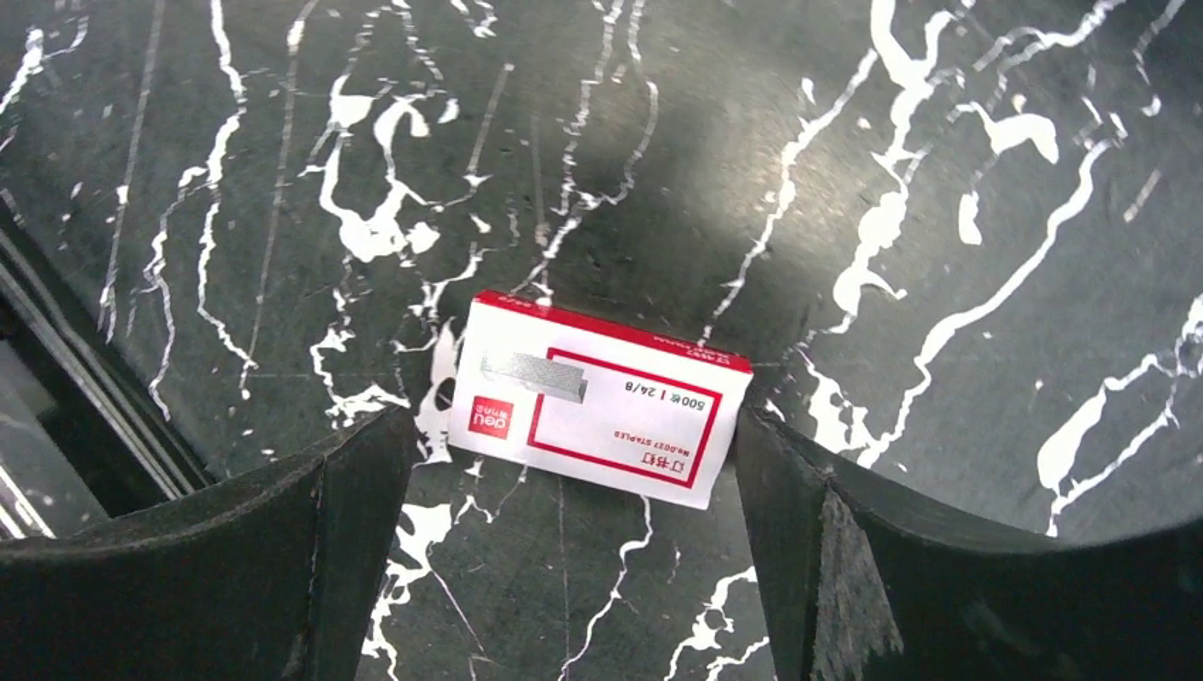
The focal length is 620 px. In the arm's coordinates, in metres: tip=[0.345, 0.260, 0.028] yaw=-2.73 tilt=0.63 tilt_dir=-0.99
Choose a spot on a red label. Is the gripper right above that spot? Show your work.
Red label: at (491, 417)
Going straight down, the gripper lands at: (570, 417)
Offset right in the picture ≈ -0.020 m
Offset up in the picture ≈ -0.001 m
Picture right, in the arm's axes = (cos(yaw), sin(yaw)) = (cos(-2.73), sin(-2.73)) = (-0.916, -0.400)
Picture up, in the arm's axes = (-sin(yaw), cos(yaw)) = (0.400, -0.916)
Move = offset right × picture right + offset up × picture up = -0.020 × (-0.916, -0.400) + (-0.001) × (0.400, -0.916) = (0.018, 0.009) m
Goal = tip + move = (0.345, 0.260) + (0.018, 0.009) = (0.363, 0.269) m
Distance to move = √(0.018² + 0.009²) = 0.02012 m
Lined up (within 0.02 m)? 0.02012 ≥ 0.02, so no
